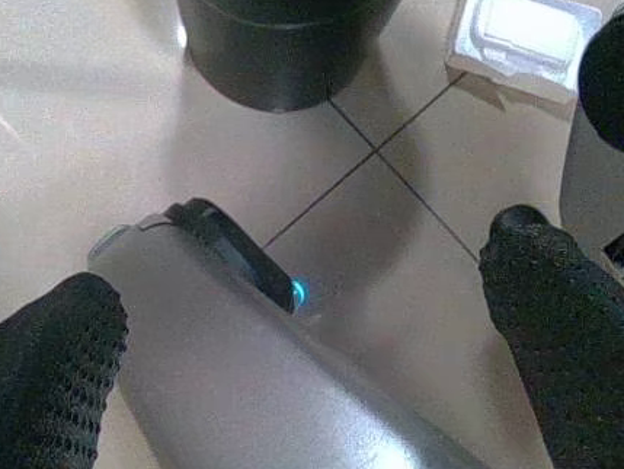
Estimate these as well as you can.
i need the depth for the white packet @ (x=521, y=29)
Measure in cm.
67.1 cm
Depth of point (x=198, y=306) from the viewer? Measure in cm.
17.3 cm
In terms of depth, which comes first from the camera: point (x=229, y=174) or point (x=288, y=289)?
Point (x=288, y=289)
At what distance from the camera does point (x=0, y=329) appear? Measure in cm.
7.6 cm
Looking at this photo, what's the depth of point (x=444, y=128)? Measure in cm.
64.8 cm
